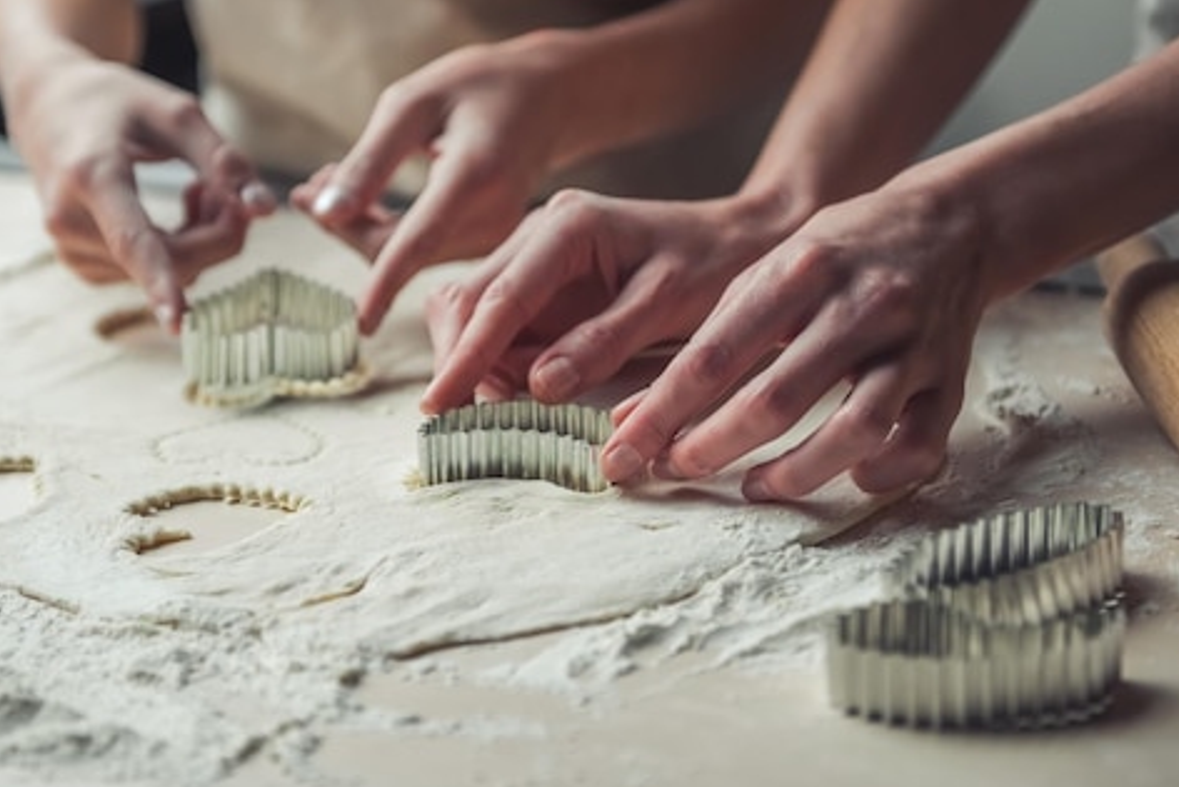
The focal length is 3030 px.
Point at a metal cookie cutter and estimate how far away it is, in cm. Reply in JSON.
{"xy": [992, 625], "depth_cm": 67.6}
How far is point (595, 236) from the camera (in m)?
0.848
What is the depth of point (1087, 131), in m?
0.822
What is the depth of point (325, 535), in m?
0.775
